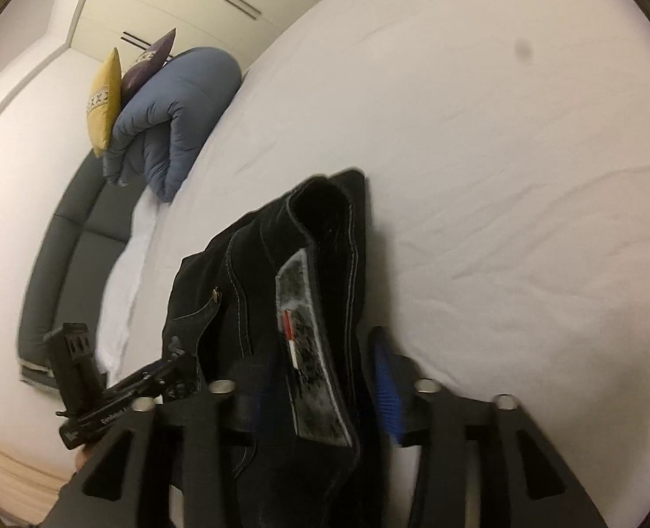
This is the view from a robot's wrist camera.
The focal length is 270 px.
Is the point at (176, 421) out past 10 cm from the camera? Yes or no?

No.

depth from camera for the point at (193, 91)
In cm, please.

67.5

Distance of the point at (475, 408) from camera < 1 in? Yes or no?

No.

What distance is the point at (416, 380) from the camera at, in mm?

76

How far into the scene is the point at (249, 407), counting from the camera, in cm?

6.7

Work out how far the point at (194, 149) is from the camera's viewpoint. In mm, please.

806

